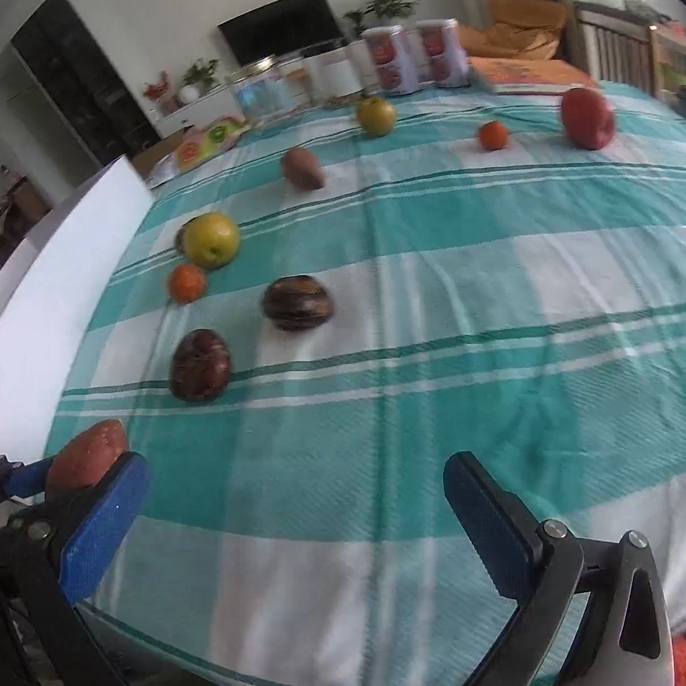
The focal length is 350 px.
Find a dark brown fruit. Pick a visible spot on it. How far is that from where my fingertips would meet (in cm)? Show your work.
Where the fingertips would meet: pixel (298, 449), depth ≈ 12.9 cm
Dark brown fruit: pixel (200, 366), depth ≈ 19.8 cm
Ahead = object depth − fingertip depth = 19.8 − 12.9 = 6.9 cm
Right of the fingertips ≈ -5.6 cm
Down from the fingertips ≈ -2.9 cm
Distance = √(ahead² + right² + down²) = √(6.9² + (-5.6)² + (-2.9)²) = 9.3 cm
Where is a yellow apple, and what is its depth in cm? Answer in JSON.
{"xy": [212, 236], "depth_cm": 26.7}
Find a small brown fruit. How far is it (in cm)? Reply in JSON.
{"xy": [300, 167], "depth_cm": 29.4}
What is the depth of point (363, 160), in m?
0.316
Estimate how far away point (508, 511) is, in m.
0.070
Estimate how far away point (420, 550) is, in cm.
12.1
